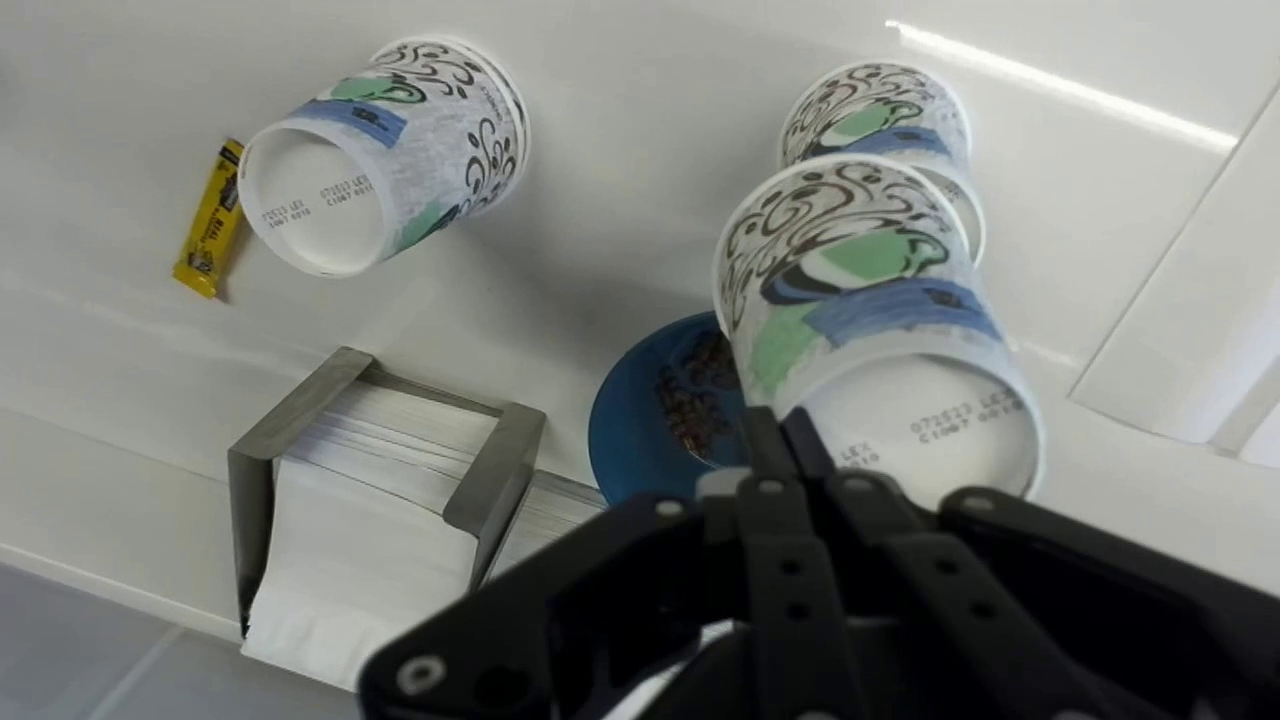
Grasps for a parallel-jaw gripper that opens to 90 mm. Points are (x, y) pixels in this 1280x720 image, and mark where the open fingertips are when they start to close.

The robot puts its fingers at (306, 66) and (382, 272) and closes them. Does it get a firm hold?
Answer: Yes

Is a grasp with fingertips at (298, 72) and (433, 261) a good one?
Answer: Yes

